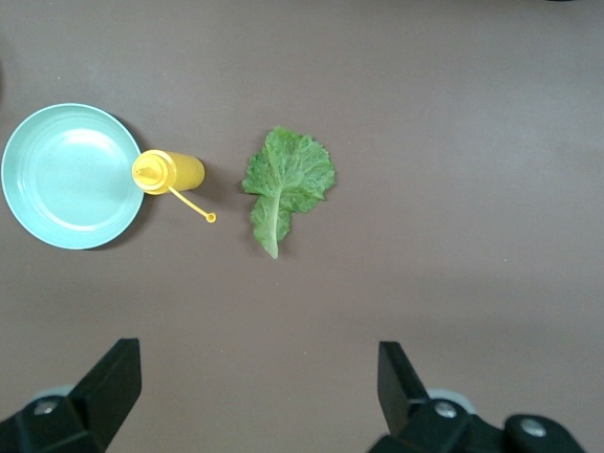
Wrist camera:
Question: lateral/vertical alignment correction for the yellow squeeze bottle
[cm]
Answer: Shift 12.1 centimetres to the left and 6.1 centimetres up.

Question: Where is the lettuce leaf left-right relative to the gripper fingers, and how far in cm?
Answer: My estimate is 1.6 centimetres to the right.

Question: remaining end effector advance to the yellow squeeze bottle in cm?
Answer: Looks like 26.5 centimetres.

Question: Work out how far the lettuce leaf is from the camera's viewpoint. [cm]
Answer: Roughly 55.1 centimetres from the viewpoint.

